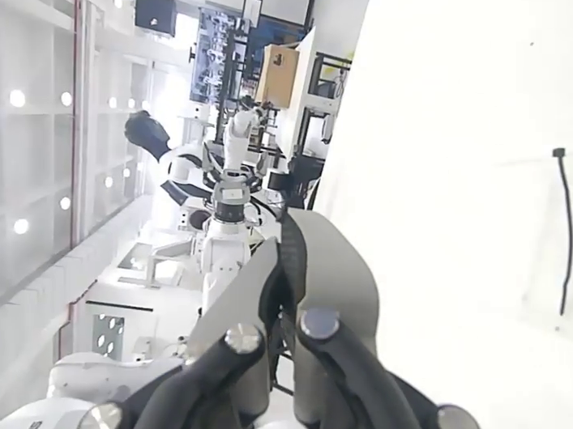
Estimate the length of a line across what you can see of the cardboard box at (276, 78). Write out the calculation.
Real span ≈ 28.9 cm
Opposite edges: (272, 102), (283, 47)
Span in the image = sqrt((283 - 272)^2 + (102 - 47)^2) = 56 px
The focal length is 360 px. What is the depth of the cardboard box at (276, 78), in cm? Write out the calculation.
Depth = focal length * real span / span in the image = 360 * 28.9 / 56 = 185.8 cm
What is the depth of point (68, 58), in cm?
433.6
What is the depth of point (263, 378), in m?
0.09
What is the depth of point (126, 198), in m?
5.76
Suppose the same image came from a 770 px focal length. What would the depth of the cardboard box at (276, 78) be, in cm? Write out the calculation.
Depth = focal length * real span / span in the image = 770 * 28.9 / 56 = 397.4 cm
